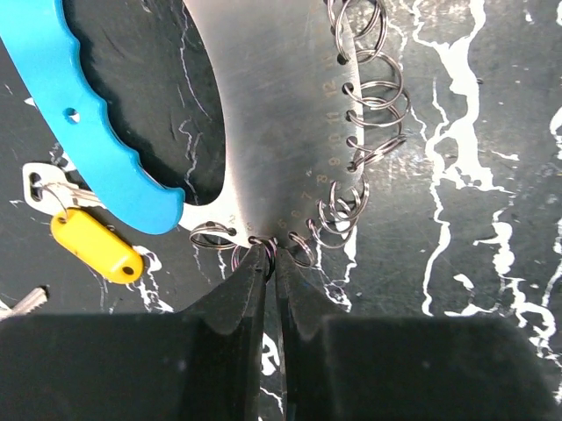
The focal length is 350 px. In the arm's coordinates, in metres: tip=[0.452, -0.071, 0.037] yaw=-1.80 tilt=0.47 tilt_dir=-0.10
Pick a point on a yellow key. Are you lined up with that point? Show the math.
Yellow key: at (76, 231)
Where the gripper would land: (271, 249)
Error right in the image ≈ -0.094 m
Error up in the image ≈ 0.002 m
Image right, in the arm's axes = (cos(yaw), sin(yaw)) = (cos(-1.80), sin(-1.80)) = (-0.227, -0.974)
Image up, in the arm's axes = (-sin(yaw), cos(yaw)) = (0.974, -0.227)
Move = error right × image right + error up × image up = -0.094 × (-0.227, -0.974) + 0.002 × (0.974, -0.227) = (0.023, 0.091) m
Goal = tip + move = (0.452, -0.071) + (0.023, 0.091) = (0.475, 0.020) m
Length of the move = √(0.023² + 0.091²) = 0.094 m
Lined up (within 0.02 m)? 0.094 ≥ 0.02, so no
